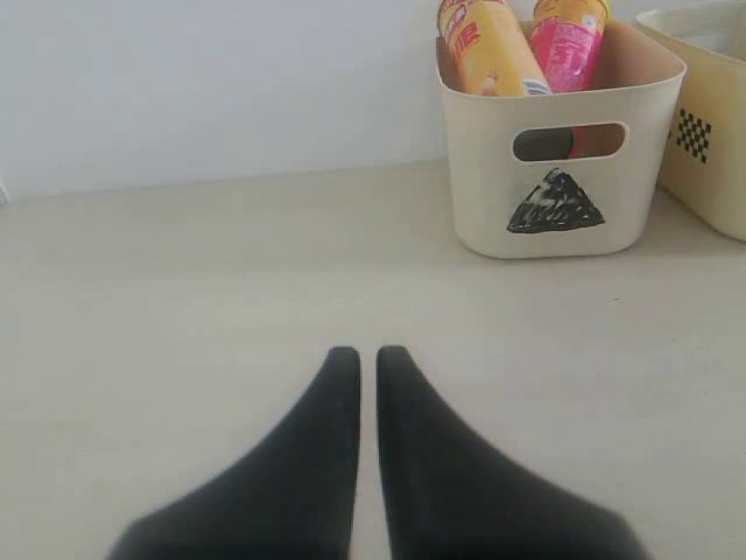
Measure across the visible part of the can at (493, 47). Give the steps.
Actual size ≈ 6.1 cm
Edge pixels: (454, 62), (524, 36)
Size in the image = √((524 − 454)² + (62 − 36)²) = 75 px
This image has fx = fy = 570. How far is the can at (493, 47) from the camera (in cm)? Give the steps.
Distance = focal length × actual size / size in the image = 570 × 6.1 / 75 = 46.4 cm
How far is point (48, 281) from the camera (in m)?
0.528
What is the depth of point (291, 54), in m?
0.606
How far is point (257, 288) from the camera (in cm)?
48.6
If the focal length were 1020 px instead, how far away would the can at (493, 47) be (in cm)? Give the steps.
Distance = focal length × actual size / size in the image = 1020 × 6.1 / 75 = 83.0 cm
